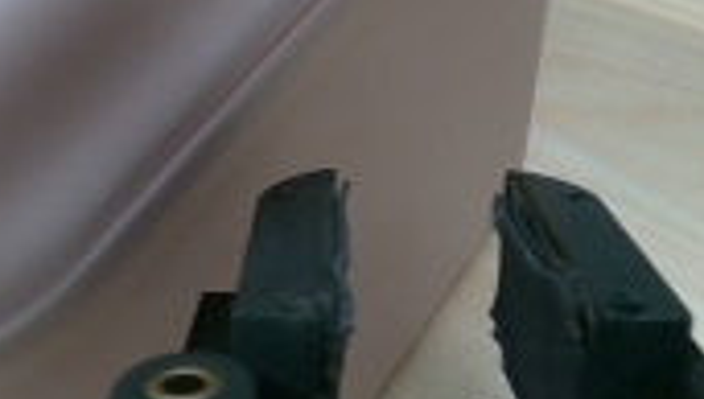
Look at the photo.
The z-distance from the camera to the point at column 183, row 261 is 9.2 centimetres.
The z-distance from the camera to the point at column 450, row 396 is 20.5 centimetres.
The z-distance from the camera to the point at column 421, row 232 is 18.0 centimetres.
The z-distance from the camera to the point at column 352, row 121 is 11.0 centimetres.
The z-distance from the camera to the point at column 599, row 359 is 7.4 centimetres.
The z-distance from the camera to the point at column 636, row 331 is 7.3 centimetres.
